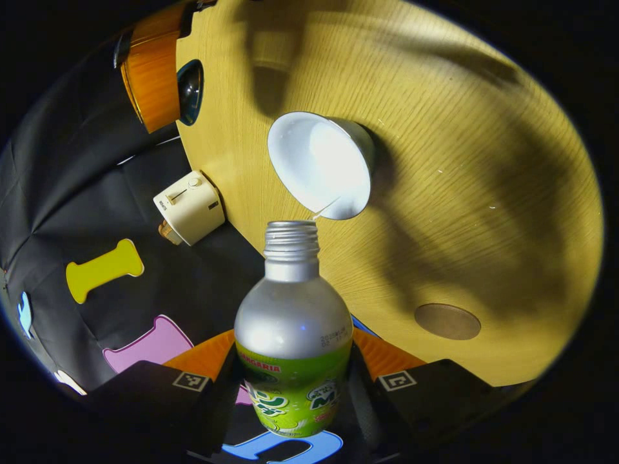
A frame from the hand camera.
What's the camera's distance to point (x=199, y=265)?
about 19.7 inches

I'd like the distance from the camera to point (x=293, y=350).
about 2.8 inches

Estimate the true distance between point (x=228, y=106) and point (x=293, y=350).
about 12.0 inches

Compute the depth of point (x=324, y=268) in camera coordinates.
about 14.0 inches

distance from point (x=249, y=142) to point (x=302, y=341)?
about 10.5 inches

